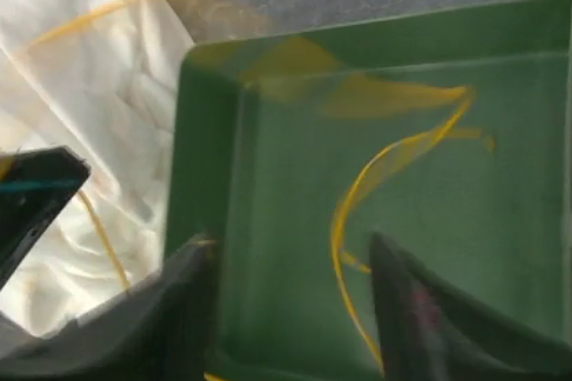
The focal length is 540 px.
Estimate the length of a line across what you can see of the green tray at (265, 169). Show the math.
Real span ~ 20.3 cm
Edges: (168, 237), (569, 180)
Span in pixels = sqrt((569 - 168)**2 + (237 - 180)**2) = 405 px
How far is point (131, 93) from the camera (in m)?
0.33
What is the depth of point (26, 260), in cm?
33.3
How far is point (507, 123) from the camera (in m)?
0.27
